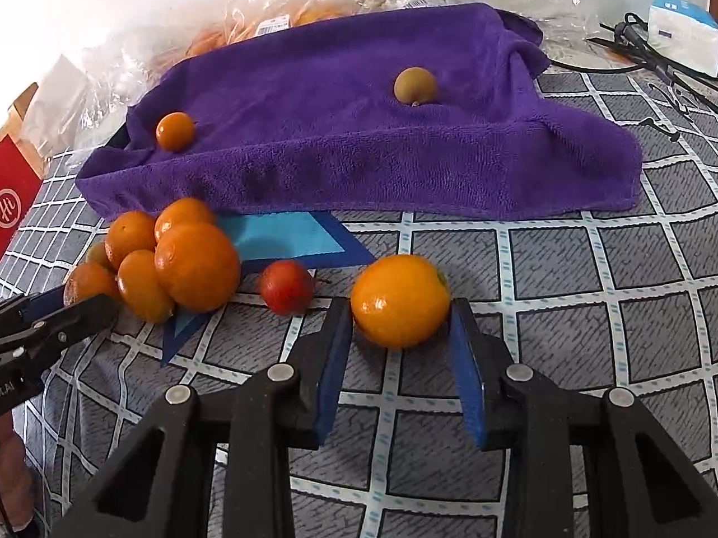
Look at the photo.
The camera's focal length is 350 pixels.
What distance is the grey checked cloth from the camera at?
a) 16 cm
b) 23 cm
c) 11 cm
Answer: c)
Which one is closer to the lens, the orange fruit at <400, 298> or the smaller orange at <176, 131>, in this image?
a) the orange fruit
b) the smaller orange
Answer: a)
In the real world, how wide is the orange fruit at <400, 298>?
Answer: 3 cm
